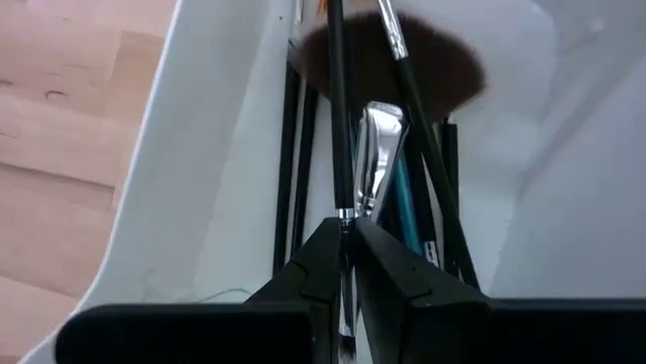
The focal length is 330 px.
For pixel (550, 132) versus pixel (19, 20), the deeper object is pixel (19, 20).
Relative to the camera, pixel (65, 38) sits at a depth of 16 cm.
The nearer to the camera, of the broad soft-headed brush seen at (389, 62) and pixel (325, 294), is pixel (325, 294).
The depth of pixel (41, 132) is 16 cm.
